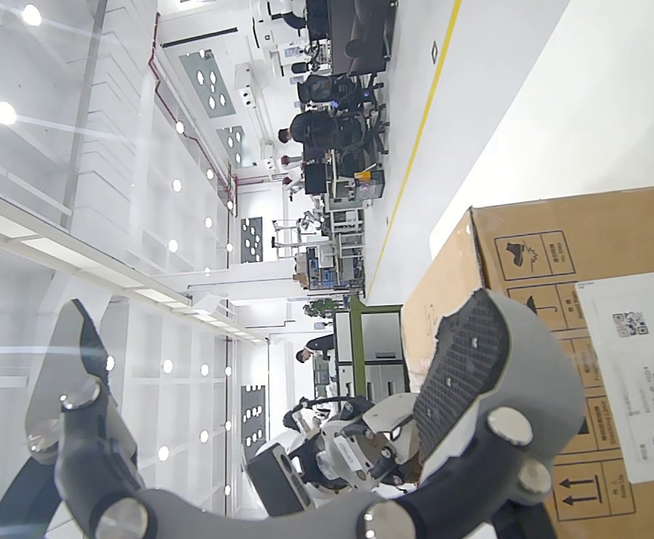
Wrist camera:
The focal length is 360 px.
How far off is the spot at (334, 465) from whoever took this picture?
Approximately 35.2 cm.

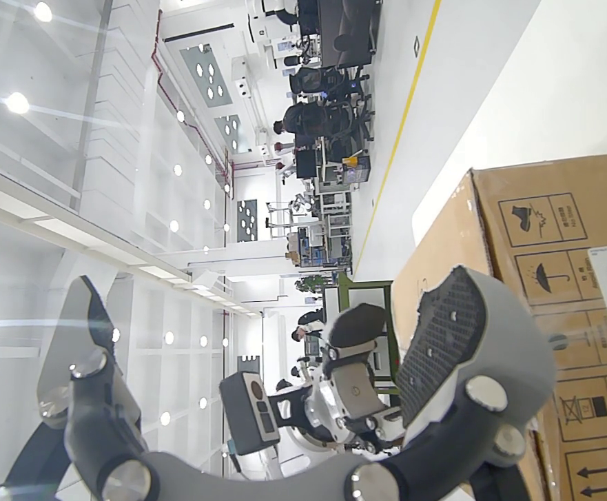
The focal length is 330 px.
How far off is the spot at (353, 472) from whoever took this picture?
Approximately 5.9 cm.

